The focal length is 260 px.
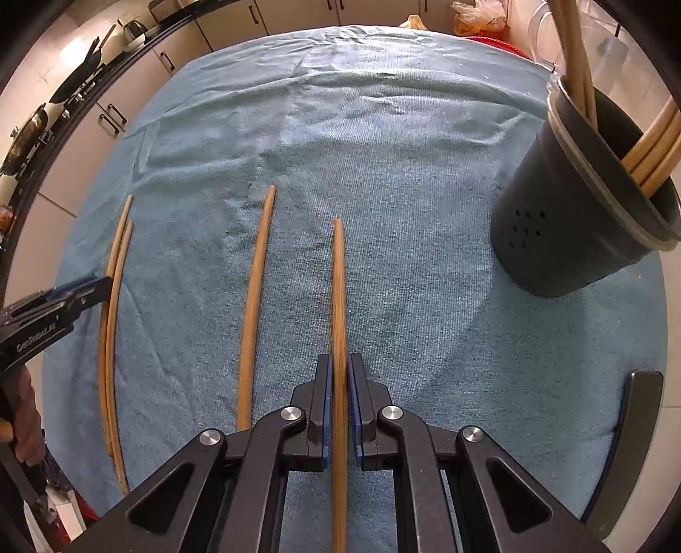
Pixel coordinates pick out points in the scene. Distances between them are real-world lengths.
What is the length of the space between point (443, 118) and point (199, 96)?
11.22 inches

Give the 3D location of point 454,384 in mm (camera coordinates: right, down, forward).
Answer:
(61, 46, 118)

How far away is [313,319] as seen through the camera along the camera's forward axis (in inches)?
5.36

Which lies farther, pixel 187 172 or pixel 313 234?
pixel 187 172

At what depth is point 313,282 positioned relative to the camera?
0.141 metres

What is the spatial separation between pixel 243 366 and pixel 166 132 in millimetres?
280

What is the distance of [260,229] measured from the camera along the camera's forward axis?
15.1 centimetres

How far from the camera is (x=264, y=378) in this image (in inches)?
5.18

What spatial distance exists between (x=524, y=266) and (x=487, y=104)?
16.8 centimetres

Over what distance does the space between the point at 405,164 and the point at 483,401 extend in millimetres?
151

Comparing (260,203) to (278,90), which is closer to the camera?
(260,203)

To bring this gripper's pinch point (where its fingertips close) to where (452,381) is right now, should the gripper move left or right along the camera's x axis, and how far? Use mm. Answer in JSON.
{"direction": "right", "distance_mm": 59}

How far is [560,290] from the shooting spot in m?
0.105

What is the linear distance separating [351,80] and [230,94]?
0.133m

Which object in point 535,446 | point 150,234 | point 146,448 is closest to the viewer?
point 535,446

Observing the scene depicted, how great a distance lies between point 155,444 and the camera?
12.8cm

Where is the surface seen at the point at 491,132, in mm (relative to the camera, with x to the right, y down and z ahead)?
(125, -129, 151)

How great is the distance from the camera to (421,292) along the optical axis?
13.2 centimetres

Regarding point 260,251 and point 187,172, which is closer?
point 260,251

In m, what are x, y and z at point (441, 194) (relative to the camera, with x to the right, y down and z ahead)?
(0.066, -0.062, 0.144)

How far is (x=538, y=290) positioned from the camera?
11.5 cm

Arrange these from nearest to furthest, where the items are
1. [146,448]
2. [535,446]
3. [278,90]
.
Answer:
[535,446]
[146,448]
[278,90]

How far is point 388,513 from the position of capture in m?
0.103

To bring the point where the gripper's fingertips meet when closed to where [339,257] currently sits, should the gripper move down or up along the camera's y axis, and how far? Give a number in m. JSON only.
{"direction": "up", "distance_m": 0.057}

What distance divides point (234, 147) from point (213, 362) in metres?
0.167

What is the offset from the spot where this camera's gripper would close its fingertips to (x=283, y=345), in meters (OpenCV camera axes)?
(-0.028, -0.010, 0.006)

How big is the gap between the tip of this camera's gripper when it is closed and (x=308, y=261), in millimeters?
59
